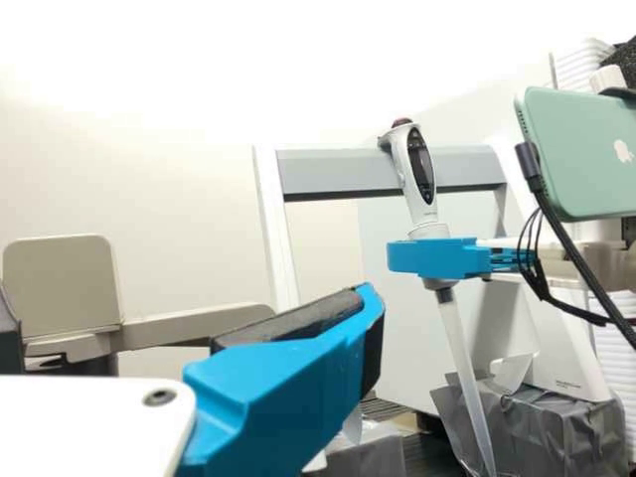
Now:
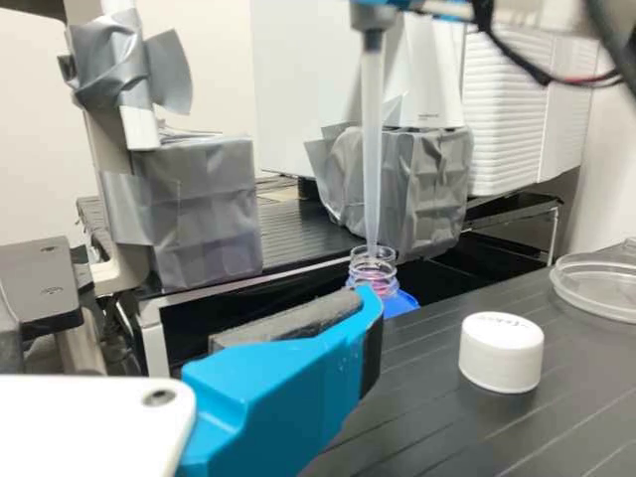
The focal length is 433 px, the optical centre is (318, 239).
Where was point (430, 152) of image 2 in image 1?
[581, 429]
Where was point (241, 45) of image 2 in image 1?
[347, 269]
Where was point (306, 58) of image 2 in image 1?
[419, 301]
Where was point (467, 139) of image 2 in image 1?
[616, 407]
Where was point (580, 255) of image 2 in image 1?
out of view
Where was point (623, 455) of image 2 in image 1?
out of view
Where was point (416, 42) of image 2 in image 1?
[540, 311]
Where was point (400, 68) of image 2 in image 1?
[522, 322]
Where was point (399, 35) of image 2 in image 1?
[516, 293]
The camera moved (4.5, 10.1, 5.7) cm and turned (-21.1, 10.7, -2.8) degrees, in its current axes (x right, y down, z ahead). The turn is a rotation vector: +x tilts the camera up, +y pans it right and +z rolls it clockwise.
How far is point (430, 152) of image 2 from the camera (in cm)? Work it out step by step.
Same point in image 1: (581, 429)
Lens distortion: small
With the camera's turn undone = (581, 429) rotated by (21.1, -10.7, 2.8) degrees = (460, 259)
Shift in y = 259 - 152 = 107 px
Pixels from centre = 259 - 239 = 20 px
Depth = (focal length · move down - pixels from centre · move ahead) / shift = (433 · 10.1 - 20 · 5.7) / 107 = (4373.3 - 114) / 107 = 4259.3 / 107 = 39.8 cm
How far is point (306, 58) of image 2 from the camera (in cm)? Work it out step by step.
Same point in image 1: (419, 301)
Lens distortion: small
With the camera's turn undone = (419, 301) rotated by (21.1, -10.7, 2.8) degrees = (337, 142)
Shift in y = 142 - 58 = 84 px
Pixels from centre = 142 - 239 = -97 px
Depth = (focal length · move down - pixels from centre · move ahead) / shift = (433 · 10.1 - (-97) · 5.7) / 84 = (4373.3 - (-552.9)) / 84 = 4926.2 / 84 = 58.6 cm
